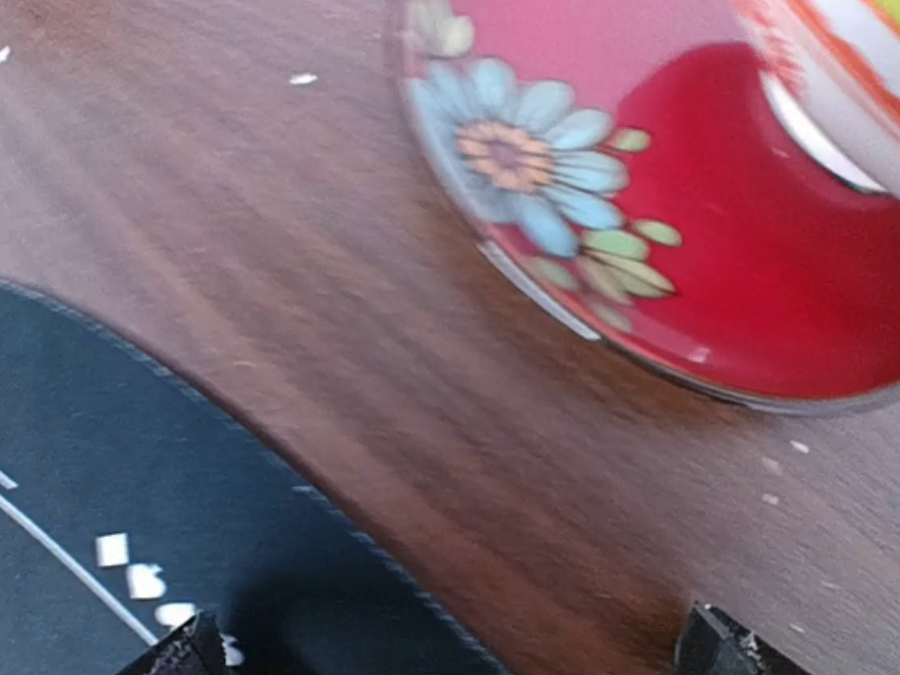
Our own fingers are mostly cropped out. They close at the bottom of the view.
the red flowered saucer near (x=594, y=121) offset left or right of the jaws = Right: 1.2 inches
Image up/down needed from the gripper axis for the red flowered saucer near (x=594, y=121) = Up
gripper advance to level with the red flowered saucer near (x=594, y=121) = 2.2 inches
